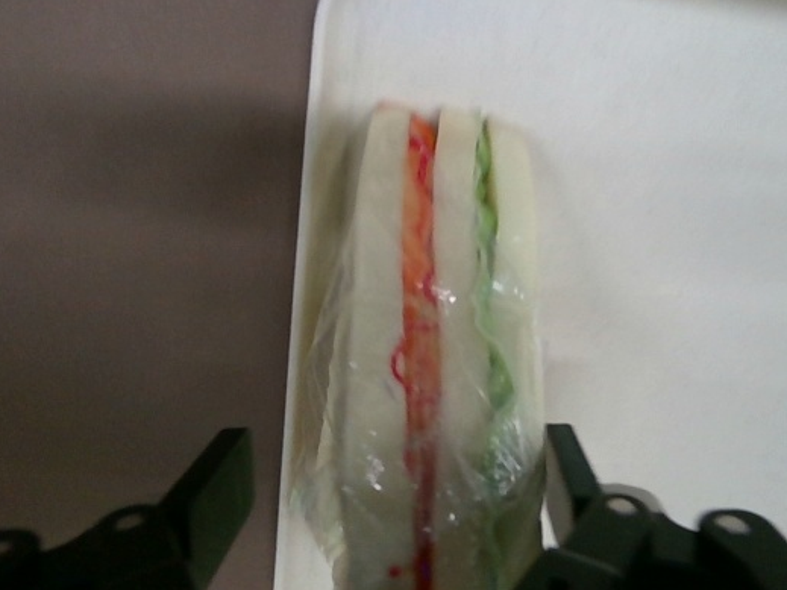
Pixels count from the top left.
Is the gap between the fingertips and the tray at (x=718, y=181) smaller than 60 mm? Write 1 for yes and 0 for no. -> 0
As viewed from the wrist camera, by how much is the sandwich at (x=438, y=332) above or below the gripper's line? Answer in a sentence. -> That's 36 mm up, gripper frame.
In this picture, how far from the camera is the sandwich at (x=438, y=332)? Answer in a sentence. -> The depth is 141 mm.
